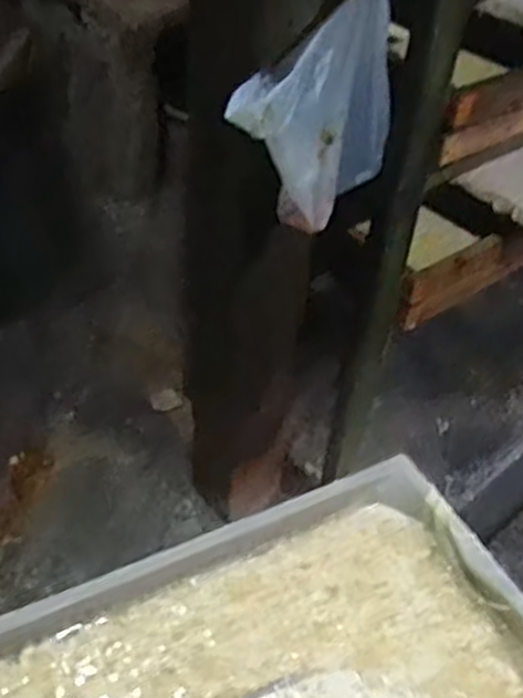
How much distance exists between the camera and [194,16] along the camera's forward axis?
1.190 m

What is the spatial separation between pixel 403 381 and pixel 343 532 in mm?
1211

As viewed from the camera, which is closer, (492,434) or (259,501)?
(259,501)

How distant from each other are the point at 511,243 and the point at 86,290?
1146 mm

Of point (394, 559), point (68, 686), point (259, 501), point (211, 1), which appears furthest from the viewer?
point (259, 501)

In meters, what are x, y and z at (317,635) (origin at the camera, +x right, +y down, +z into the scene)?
(0.051, 0.258, 0.719)

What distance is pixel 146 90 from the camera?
2.542 m

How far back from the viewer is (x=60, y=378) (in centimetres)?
209.7

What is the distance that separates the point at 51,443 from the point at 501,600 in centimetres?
143.2

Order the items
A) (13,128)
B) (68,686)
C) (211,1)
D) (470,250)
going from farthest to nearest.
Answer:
1. (13,128)
2. (470,250)
3. (211,1)
4. (68,686)

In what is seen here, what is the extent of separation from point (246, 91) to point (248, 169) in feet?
0.895

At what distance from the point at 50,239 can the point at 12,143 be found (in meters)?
0.253

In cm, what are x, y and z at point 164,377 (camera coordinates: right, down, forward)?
(-26.0, 7.7, 216.3)

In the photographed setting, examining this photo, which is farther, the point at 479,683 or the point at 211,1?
the point at 211,1

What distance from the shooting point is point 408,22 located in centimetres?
107.9

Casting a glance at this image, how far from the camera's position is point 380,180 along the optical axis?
1.259 meters

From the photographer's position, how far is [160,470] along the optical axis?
188.7cm

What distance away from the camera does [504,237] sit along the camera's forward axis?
148.4 centimetres

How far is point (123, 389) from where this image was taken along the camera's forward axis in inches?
83.43

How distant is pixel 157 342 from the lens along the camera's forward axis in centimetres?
220.9

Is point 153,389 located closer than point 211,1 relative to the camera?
No

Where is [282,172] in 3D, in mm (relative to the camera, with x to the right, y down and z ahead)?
(29, -239, 1088)

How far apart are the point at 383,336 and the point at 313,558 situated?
70.3cm
